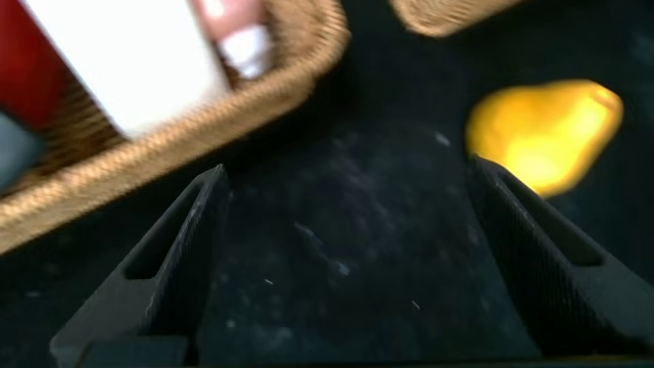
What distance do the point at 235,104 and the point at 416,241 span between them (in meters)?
0.156

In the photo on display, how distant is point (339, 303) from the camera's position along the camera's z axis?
0.218m

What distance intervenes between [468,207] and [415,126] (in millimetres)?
72

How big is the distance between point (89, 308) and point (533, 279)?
0.104m

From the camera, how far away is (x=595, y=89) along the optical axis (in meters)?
0.192

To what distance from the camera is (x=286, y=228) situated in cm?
21.2

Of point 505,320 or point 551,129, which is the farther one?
point 505,320

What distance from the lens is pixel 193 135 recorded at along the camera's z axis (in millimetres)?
142

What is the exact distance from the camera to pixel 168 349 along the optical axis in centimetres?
6.1

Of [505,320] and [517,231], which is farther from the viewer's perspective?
[505,320]

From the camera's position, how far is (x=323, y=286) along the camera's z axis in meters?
0.216

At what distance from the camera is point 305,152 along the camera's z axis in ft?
0.713

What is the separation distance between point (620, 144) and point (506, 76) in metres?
0.124

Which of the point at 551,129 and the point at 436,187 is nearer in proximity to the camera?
the point at 551,129

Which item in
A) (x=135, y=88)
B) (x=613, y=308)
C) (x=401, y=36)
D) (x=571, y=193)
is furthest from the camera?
(x=571, y=193)

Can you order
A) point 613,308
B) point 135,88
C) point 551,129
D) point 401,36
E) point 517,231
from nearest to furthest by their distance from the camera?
point 613,308
point 517,231
point 135,88
point 551,129
point 401,36

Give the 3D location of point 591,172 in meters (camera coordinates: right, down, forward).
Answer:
(0.224, -0.009, 0.271)

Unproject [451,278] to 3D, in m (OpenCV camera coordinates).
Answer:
(0.094, 0.069, 0.237)

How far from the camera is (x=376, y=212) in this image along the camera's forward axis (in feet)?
0.743

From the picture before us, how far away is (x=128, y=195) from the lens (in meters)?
0.192

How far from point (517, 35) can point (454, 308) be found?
21.8cm

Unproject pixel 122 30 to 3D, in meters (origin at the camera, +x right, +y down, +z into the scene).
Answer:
(-0.089, -0.068, 0.146)
